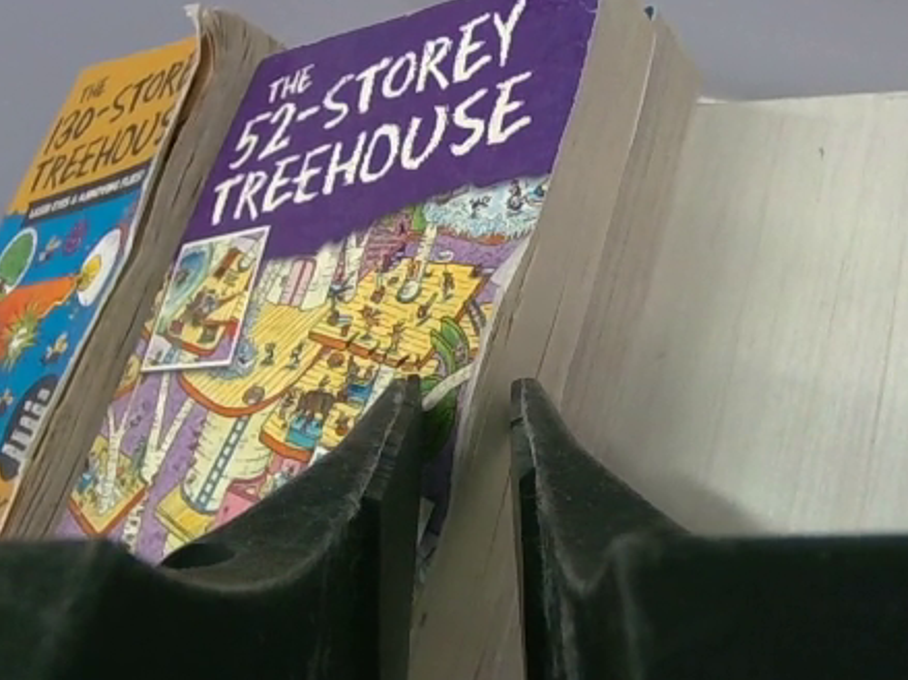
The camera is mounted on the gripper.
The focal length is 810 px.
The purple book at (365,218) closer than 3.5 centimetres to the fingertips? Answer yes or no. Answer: no
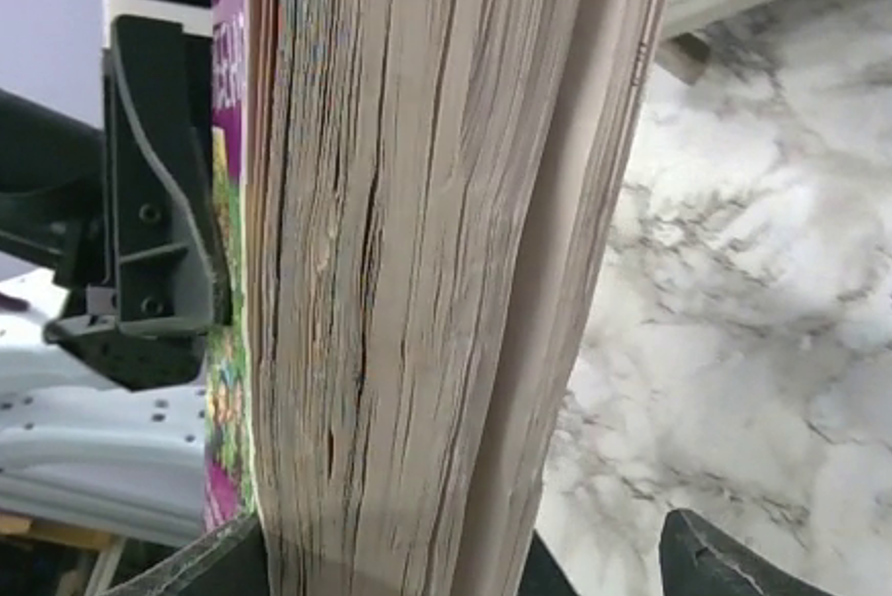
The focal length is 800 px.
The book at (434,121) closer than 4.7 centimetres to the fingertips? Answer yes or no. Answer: no
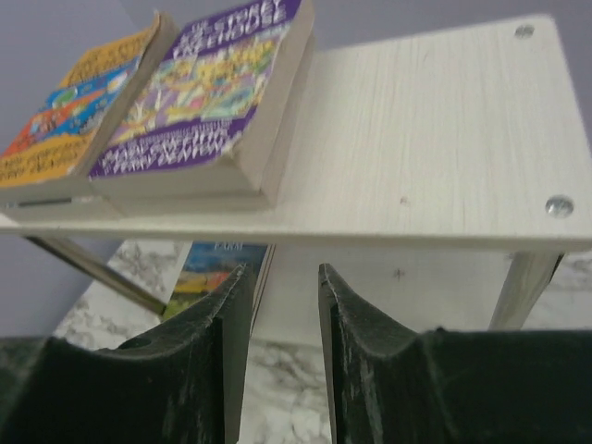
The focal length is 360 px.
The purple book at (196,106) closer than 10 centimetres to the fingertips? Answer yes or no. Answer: no
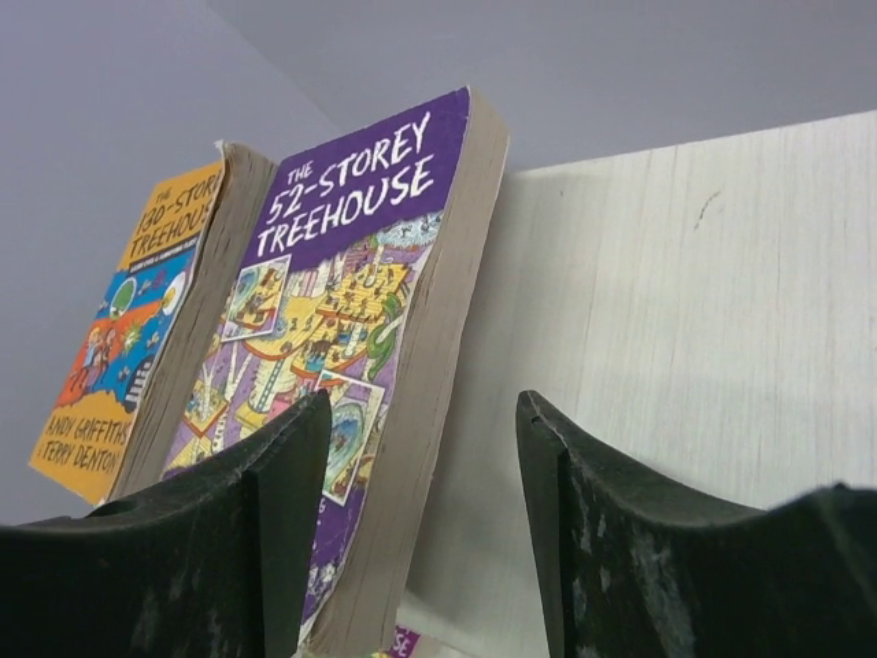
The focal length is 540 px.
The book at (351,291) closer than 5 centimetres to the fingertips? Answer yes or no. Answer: no
